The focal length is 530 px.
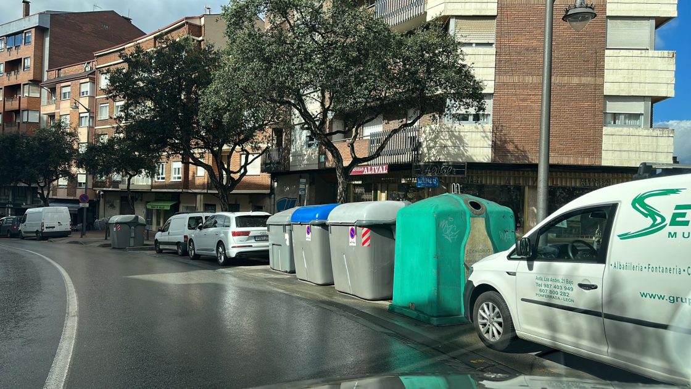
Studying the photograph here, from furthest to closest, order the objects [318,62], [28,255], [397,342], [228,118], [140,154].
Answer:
[140,154] → [28,255] → [228,118] → [318,62] → [397,342]

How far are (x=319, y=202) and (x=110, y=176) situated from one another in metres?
26.5

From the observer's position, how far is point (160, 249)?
2267 centimetres

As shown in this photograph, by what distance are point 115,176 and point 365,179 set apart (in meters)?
29.9

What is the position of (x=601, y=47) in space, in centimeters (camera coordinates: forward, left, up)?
(1872, -902, 518)

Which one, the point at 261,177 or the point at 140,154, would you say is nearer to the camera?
the point at 140,154

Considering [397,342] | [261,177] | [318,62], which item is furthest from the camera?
[261,177]

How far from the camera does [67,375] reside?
5.21 meters

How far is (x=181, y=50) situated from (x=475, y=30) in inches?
509

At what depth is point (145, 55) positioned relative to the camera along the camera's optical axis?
79.3 ft

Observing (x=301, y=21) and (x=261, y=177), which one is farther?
(x=261, y=177)

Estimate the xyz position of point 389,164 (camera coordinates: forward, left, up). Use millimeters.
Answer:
(20922, -1735, 1177)

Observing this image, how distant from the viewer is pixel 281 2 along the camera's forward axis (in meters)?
14.5

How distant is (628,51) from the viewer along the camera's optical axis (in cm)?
1864

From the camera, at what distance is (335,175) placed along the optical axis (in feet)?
83.7

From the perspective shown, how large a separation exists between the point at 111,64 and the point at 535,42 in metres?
38.5

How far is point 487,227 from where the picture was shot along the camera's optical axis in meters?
7.89

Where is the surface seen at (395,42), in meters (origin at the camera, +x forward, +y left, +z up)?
(14.98, -1.40, 4.26)

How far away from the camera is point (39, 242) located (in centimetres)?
3097

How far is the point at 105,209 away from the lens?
156 feet

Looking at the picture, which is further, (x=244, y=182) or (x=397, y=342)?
(x=244, y=182)

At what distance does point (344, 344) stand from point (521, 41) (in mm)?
15692

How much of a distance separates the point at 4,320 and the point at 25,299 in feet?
6.90
